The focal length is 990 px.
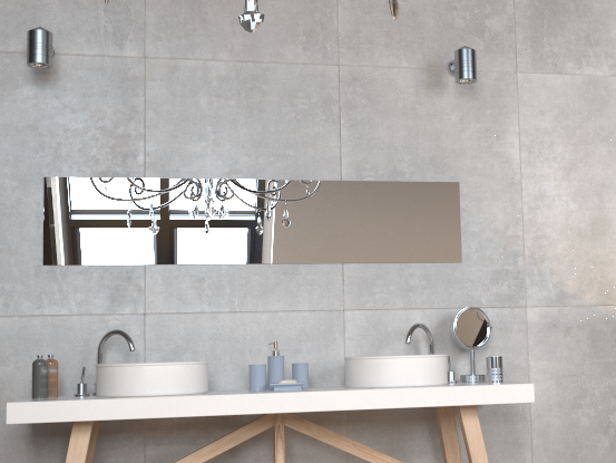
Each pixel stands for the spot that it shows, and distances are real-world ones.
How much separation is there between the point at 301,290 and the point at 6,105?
4.87ft

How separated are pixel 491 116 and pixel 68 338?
2.16 meters

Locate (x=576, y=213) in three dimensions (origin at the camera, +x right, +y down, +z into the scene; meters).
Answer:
(1.29, -0.09, 4.64)

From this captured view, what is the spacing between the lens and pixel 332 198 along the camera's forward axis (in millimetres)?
4496

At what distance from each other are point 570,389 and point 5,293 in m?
2.55

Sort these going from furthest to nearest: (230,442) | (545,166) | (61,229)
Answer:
(545,166)
(61,229)
(230,442)

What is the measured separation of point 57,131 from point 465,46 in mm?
1836

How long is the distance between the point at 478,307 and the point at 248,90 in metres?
1.44

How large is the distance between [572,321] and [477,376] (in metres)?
0.60

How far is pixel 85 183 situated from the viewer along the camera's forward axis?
14.3 feet

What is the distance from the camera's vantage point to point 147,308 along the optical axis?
4344 mm

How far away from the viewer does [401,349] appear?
446 centimetres

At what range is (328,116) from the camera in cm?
455

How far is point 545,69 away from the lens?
4717mm

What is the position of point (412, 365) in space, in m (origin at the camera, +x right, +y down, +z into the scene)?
(0.42, 0.54, 3.98)

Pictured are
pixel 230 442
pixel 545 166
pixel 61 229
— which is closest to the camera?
pixel 230 442

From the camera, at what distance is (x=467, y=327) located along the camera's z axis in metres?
4.39

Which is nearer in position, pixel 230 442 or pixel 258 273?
pixel 230 442

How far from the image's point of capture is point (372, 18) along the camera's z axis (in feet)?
15.2

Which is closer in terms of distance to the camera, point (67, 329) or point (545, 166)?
point (67, 329)

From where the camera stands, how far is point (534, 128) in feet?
15.3

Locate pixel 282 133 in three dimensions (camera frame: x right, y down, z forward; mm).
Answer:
(-113, -443, 4512)
